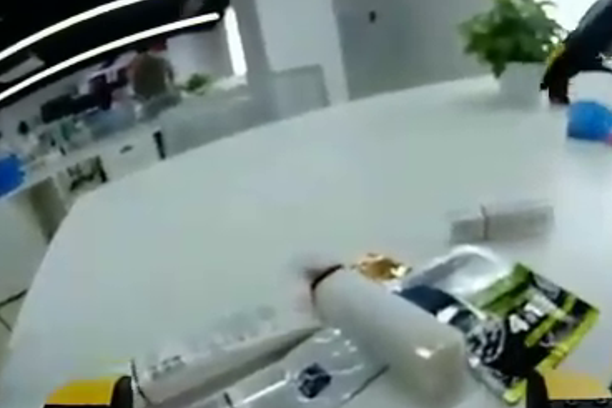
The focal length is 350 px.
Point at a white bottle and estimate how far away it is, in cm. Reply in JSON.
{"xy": [421, 350], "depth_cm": 20.0}
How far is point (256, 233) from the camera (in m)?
0.46
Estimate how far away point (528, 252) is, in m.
0.31
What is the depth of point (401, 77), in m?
2.92
